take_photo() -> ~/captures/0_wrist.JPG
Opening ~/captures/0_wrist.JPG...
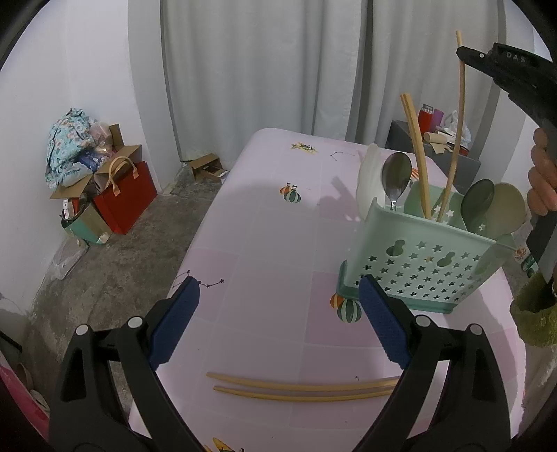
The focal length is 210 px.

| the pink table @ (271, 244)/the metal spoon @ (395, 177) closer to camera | metal spoon |
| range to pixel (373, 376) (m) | 0.180 |
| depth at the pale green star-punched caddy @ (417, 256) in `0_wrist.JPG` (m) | 0.164 |
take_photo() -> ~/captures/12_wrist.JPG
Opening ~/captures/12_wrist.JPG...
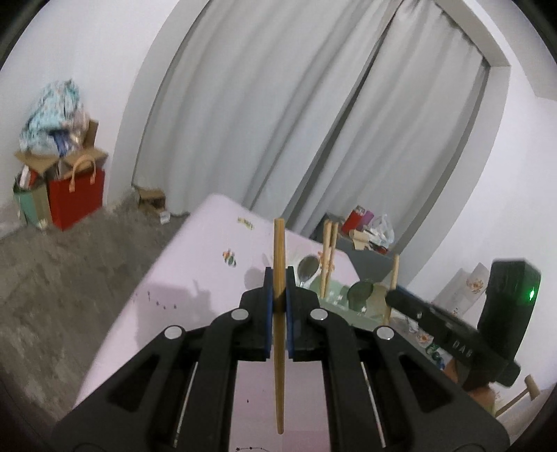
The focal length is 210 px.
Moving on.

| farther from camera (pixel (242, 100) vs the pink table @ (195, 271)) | pixel (242, 100) |
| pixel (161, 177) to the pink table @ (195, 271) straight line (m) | 1.139 |
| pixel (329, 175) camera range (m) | 1.221 |
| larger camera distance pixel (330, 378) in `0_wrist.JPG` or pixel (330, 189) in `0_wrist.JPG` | pixel (330, 189) in `0_wrist.JPG` |
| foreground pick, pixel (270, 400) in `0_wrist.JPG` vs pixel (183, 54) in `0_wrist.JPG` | pixel (270, 400) in `0_wrist.JPG` |
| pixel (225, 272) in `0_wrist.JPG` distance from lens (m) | 0.281 |
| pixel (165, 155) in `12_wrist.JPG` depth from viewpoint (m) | 1.213 |
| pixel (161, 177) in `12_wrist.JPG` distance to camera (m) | 1.280 |
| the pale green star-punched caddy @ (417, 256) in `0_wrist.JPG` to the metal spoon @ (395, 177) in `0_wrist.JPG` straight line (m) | 0.079 |
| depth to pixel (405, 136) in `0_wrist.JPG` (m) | 0.958 |
